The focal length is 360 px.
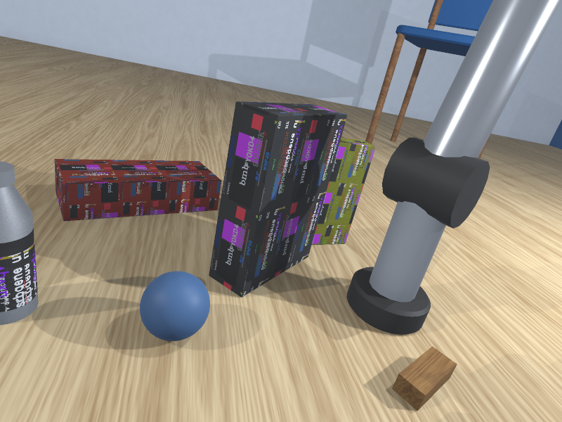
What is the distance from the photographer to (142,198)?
1.872 ft

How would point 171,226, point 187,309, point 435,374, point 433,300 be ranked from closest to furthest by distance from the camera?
point 187,309 < point 435,374 < point 433,300 < point 171,226

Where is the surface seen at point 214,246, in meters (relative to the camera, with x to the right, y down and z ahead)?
(-0.083, 0.044, 0.454)

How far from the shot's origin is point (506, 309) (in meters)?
0.553

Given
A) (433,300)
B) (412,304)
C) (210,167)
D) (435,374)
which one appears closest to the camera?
(435,374)

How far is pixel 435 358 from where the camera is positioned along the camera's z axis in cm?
38.8

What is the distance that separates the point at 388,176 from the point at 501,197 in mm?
1004

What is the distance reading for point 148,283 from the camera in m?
0.435

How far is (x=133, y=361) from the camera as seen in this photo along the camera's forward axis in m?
0.331

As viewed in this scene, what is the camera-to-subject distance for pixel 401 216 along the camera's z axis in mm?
421

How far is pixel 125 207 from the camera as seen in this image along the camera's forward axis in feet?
1.840

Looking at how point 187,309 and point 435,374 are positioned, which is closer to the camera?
point 187,309

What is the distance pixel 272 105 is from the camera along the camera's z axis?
41.7 cm

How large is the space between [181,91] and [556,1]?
5.650 ft

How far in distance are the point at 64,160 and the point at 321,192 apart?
1.327 feet

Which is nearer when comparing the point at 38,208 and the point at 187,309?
the point at 187,309

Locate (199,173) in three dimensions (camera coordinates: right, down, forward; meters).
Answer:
(-0.145, -0.066, 0.644)

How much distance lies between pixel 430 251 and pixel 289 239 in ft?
0.579

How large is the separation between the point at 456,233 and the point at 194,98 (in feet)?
4.487

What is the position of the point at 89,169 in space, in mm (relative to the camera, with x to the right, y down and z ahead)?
(-293, -63, 558)

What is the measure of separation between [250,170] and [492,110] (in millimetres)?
258

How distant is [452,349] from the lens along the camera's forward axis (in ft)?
1.444
